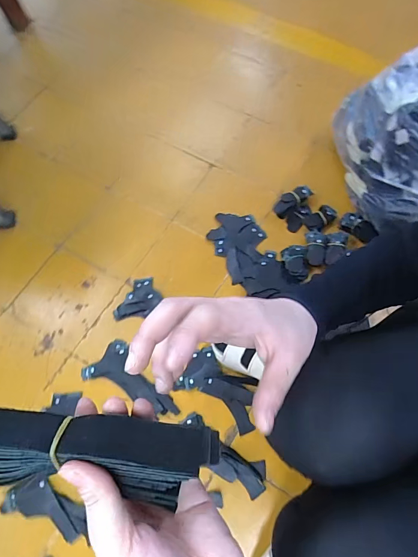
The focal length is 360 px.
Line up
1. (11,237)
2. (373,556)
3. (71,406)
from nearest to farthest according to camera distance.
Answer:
(373,556) → (71,406) → (11,237)

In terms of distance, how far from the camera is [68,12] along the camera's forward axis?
1320mm

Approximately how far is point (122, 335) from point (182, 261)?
0.768 ft

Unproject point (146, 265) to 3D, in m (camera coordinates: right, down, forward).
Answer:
(-0.149, -0.026, 0.893)

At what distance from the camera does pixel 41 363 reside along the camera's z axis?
789 millimetres

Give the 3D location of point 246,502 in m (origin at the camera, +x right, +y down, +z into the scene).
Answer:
(0.074, 0.437, 0.652)

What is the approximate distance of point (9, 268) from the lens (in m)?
0.896

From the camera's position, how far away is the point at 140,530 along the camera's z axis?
0.182 metres

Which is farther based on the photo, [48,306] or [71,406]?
[48,306]

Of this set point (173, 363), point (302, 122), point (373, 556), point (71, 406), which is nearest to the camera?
point (173, 363)

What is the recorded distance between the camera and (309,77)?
109.9 cm

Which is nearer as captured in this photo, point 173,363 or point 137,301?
point 173,363

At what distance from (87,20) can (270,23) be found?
1.919 feet

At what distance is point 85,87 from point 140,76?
21.1 cm

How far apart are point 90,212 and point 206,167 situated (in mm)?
326

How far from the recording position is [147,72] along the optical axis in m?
1.272

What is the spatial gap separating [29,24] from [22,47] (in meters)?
0.076

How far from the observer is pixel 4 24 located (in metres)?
1.271

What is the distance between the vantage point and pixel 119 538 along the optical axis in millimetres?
176

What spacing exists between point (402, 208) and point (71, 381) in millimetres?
800

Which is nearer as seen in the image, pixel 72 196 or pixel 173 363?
pixel 173 363

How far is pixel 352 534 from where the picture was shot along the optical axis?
0.780 feet

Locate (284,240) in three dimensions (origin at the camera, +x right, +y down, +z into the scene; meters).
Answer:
(0.186, -0.089, 0.870)
